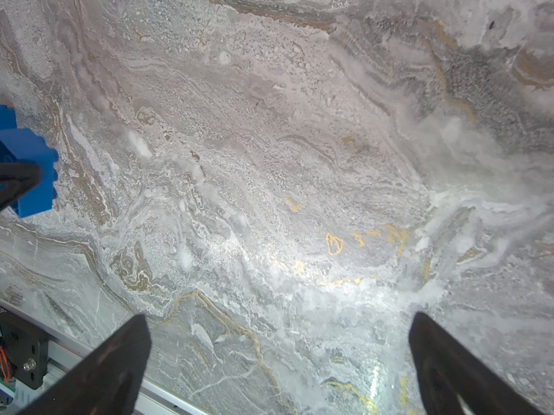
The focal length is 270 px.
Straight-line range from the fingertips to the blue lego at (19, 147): 7.7 inches.
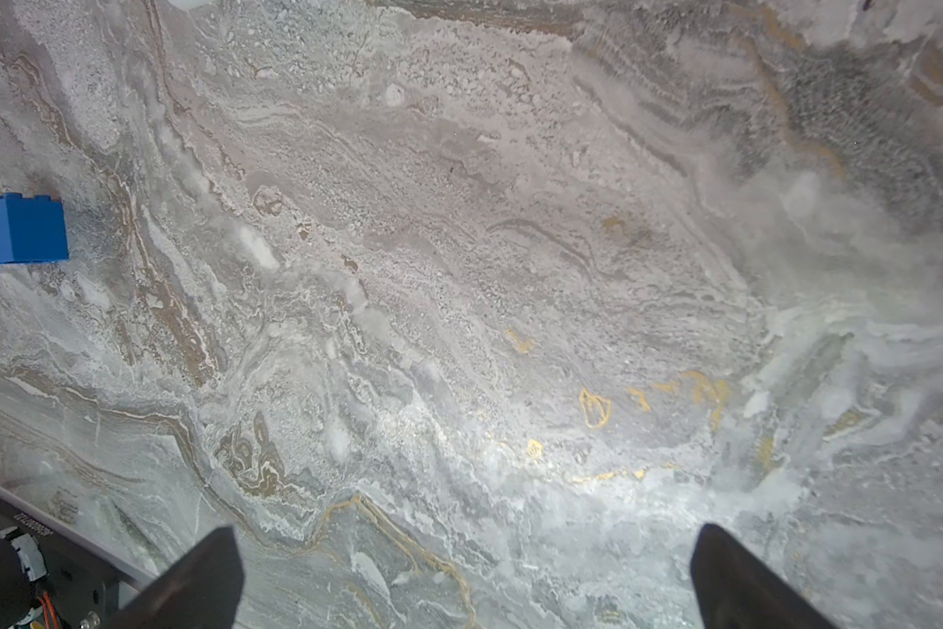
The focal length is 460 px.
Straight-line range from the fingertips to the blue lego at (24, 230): 14.7 inches.
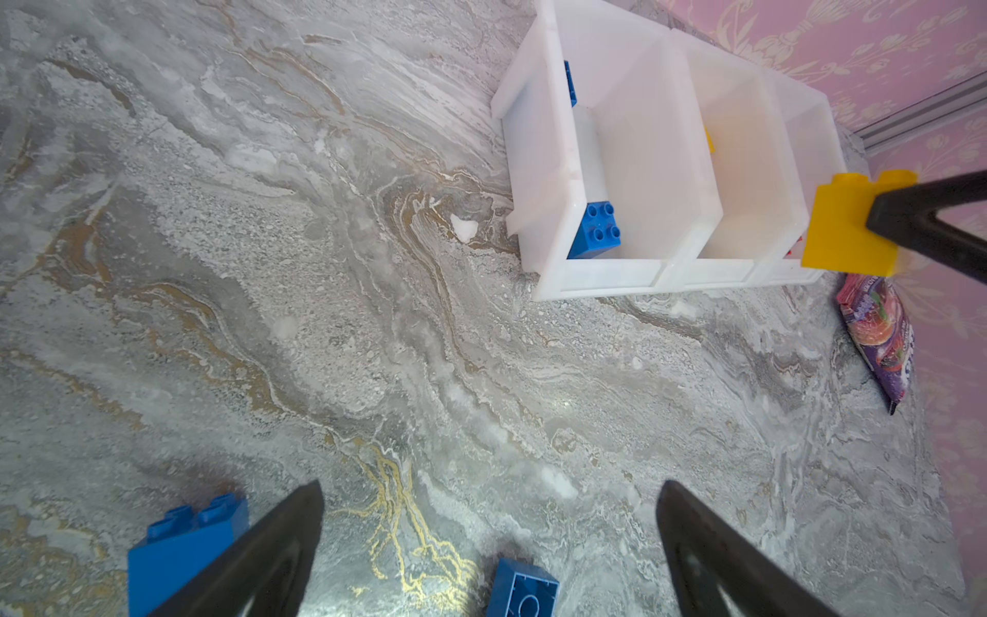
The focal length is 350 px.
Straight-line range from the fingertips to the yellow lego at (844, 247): 7.9 inches.
